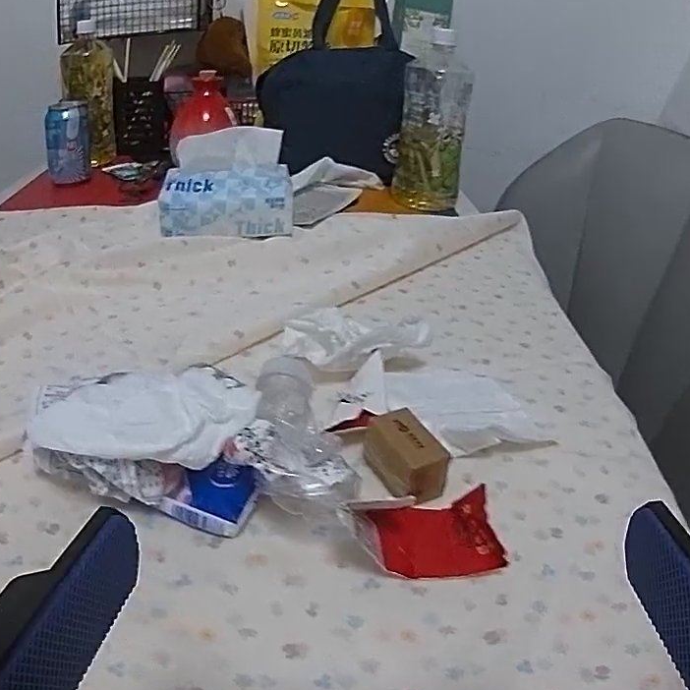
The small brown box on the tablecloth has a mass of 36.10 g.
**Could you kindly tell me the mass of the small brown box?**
36.10 g

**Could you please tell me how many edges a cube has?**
Twelve edges

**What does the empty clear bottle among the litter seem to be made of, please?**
Clear plastic

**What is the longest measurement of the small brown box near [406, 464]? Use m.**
0.06 meters

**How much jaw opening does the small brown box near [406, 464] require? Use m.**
0.04 meters

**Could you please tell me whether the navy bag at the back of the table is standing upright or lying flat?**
The navy bag is standing upright.

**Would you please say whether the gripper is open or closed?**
It is open.

